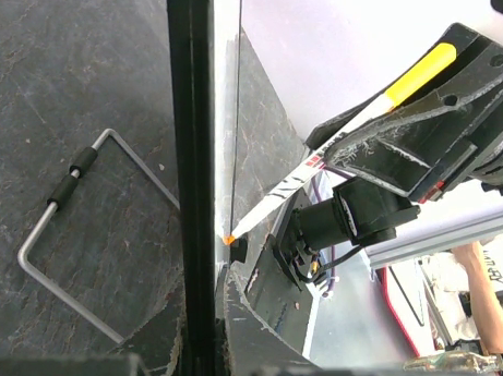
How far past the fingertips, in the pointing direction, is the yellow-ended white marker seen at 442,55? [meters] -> 0.148 meters
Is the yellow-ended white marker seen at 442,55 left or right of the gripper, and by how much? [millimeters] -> 135 millimeters to the right
